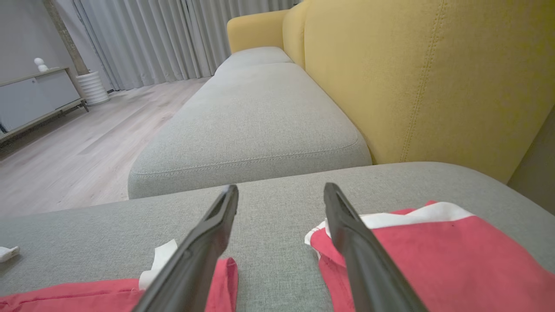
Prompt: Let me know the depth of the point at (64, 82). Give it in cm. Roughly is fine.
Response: Around 208 cm.

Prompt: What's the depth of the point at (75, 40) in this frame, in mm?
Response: Depth: 2551 mm.

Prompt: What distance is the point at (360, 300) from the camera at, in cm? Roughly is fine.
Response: It's roughly 7 cm from the lens.

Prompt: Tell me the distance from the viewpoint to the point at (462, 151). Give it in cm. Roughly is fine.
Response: Maybe 39 cm.

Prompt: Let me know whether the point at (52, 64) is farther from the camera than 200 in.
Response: no

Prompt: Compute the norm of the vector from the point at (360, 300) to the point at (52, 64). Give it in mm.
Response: My estimate is 3555 mm.

